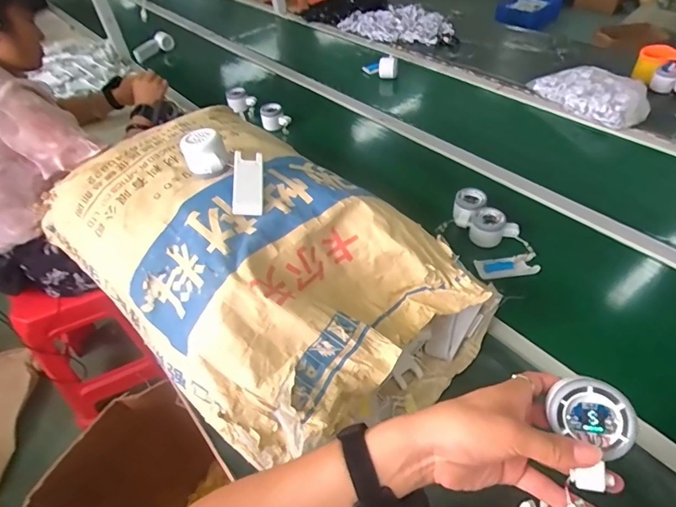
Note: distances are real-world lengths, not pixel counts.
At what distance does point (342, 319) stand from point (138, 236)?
0.328 meters

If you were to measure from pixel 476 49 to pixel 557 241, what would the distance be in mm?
789

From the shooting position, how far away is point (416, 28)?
167.0 cm

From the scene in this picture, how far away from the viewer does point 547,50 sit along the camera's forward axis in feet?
4.658

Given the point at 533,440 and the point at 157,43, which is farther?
the point at 157,43

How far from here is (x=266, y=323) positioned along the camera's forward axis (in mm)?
507

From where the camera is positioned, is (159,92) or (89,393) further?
(89,393)

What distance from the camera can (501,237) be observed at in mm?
813

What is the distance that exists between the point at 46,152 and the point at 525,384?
1.178m

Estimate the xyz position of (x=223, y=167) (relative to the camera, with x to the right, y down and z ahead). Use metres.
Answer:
(-0.165, -0.124, 0.622)

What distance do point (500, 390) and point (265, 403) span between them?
26.3 centimetres

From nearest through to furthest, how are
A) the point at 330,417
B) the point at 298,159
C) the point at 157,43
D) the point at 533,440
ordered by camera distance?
the point at 533,440, the point at 330,417, the point at 298,159, the point at 157,43

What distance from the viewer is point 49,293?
125.2 centimetres

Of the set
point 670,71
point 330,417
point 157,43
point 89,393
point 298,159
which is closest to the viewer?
point 330,417

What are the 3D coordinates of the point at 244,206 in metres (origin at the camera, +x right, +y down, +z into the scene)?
(-0.126, -0.063, 0.580)

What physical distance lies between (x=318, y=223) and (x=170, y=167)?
280mm

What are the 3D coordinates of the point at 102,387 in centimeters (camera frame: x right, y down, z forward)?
(-82.4, 46.7, 150.3)

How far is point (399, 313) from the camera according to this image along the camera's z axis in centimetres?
58.6

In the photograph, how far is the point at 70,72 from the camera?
1710 mm

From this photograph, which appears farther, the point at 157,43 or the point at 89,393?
the point at 157,43

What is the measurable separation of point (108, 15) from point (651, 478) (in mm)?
1960

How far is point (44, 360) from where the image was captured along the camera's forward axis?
138.4cm

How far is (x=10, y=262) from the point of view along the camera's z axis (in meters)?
1.182
